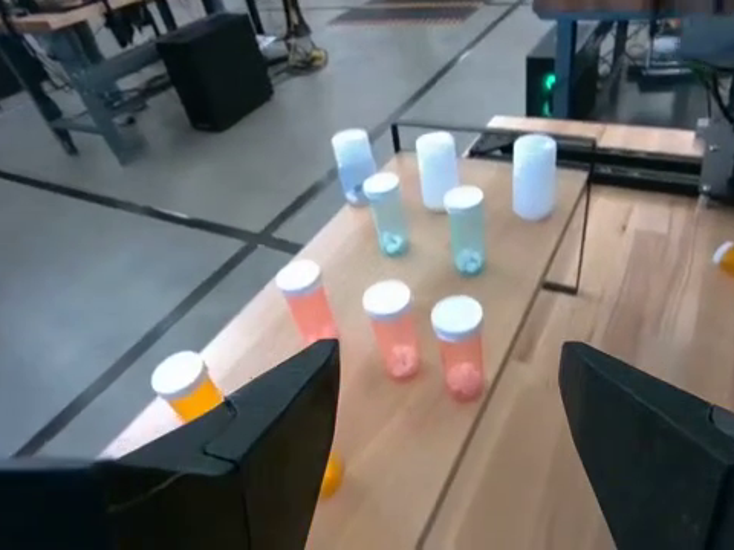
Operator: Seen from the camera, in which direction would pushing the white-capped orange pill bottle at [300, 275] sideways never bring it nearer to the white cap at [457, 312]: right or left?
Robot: left
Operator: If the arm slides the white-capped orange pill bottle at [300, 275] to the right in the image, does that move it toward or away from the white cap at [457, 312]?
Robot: toward
